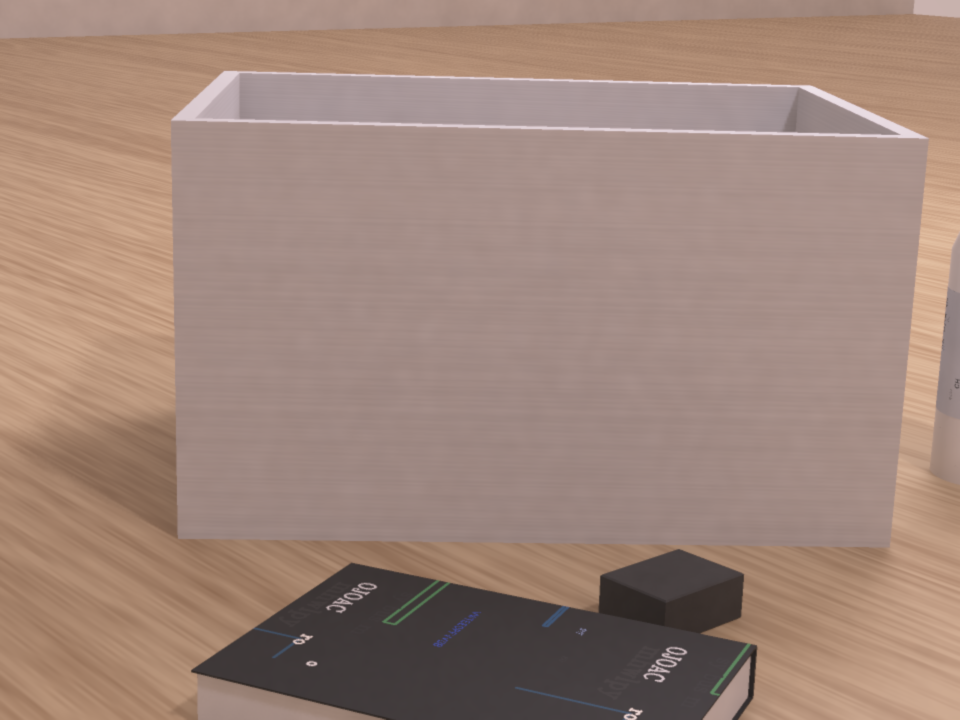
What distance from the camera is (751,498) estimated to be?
0.914m

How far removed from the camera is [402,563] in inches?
34.72

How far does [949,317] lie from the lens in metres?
1.023

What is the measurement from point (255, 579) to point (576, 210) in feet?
0.804

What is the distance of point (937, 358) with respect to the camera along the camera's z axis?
1.326m

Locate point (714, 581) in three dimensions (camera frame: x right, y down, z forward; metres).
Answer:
(0.110, 0.104, 0.808)

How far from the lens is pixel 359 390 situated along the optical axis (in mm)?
890

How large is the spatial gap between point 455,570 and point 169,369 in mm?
425

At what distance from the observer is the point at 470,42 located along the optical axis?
4.245m

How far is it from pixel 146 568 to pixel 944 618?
0.394 meters

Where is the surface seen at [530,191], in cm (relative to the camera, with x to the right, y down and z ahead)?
(2.5, -8.5, 86.7)

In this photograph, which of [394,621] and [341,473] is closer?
[394,621]

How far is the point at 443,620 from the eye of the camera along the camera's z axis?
0.751 meters

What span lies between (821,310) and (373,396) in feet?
0.774

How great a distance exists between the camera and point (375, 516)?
0.908m

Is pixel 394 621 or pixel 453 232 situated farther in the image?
pixel 453 232

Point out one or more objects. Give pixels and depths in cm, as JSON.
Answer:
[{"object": "book", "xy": [466, 660], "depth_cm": 71.2}]

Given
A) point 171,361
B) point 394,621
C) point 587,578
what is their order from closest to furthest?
1. point 394,621
2. point 587,578
3. point 171,361
